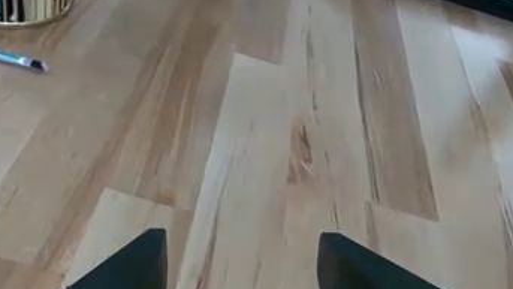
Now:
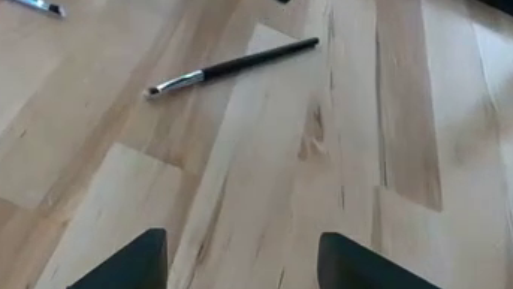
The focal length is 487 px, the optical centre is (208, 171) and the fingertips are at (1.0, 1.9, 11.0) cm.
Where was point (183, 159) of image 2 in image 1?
[174, 197]
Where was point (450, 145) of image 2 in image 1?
[440, 151]
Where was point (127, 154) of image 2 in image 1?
[118, 199]
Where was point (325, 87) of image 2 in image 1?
[308, 108]
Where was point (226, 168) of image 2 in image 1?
[217, 201]
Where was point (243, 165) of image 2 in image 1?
[233, 196]
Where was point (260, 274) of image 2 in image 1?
out of view
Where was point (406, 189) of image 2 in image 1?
[399, 201]
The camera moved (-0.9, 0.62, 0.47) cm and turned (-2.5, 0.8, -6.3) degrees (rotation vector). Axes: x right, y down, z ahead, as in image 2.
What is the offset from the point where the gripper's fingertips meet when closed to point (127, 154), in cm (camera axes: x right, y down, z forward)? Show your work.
Match in image 1: (118, 199)
Lens distortion: small
With the camera's turn undone = (118, 199) rotated by (2.5, -0.8, 6.3) degrees = (110, 167)
Disparity in x = 110 - 127 = -17 px
Pixels from centre = 110 - 208 = -98 px
Depth = (focal length * move right - pixels from centre * move ahead) / disparity = (487 * (-0.9) - (-98) * 0.47) / (-17) = (-438.3 - (-46.06)) / (-17) = -392.24 / (-17) = 23.1 cm
Right of the camera = (x - centre x) * depth / focal length = (127 - 208) * 23.1 / 487 = -3.8 cm
Down from the camera = (y - centre y) * depth / focal length = (154 - 171) * 23.1 / 487 = -0.8 cm
From the fingertips = (right, down, depth) - fingertips = (-3.8, -0.8, 23.1) - (1.0, 1.9, 11.0) = (-4.8, -2.7, 12.1) cm
Would closing now pinch that exact spot? no
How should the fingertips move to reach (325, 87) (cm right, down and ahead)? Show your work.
Match in image 1: (308, 108)
Lens distortion: small
With the camera's turn undone = (308, 108) rotated by (2.5, -0.8, 6.3) degrees = (309, 98)
Disparity in x = 309 - 325 = -16 px
Pixels from centre = 309 - 208 = 101 px
Depth = (focal length * move right - pixels from centre * move ahead) / disparity = (487 * (-0.9) - 101 * 0.47) / (-16) = (-438.3 - 47.47) / (-16) = -485.77 / (-16) = 30.4 cm
Right of the camera = (x - centre x) * depth / focal length = (325 - 208) * 30.4 / 487 = 7.3 cm
Down from the camera = (y - centre y) * depth / focal length = (87 - 171) * 30.4 / 487 = -5.2 cm
From the fingertips = (right, down, depth) - fingertips = (7.3, -5.2, 30.4) - (1.0, 1.9, 11.0) = (6.3, -7.1, 19.4) cm
Would closing now pinch that exact spot? no
